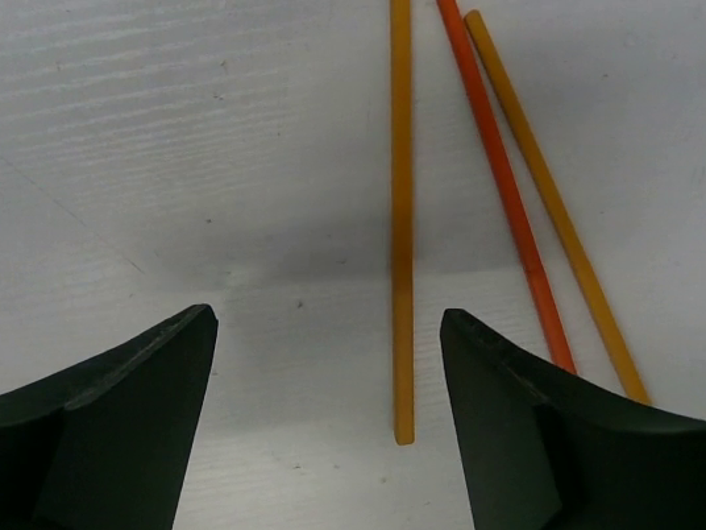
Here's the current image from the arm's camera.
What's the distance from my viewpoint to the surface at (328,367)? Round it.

18 cm.

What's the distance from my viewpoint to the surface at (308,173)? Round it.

15 cm.

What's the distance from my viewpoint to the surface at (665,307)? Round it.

18 cm.

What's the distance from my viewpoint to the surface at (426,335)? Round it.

18 cm.

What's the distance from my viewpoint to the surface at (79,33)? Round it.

12 cm.

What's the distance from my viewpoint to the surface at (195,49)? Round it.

13 cm.

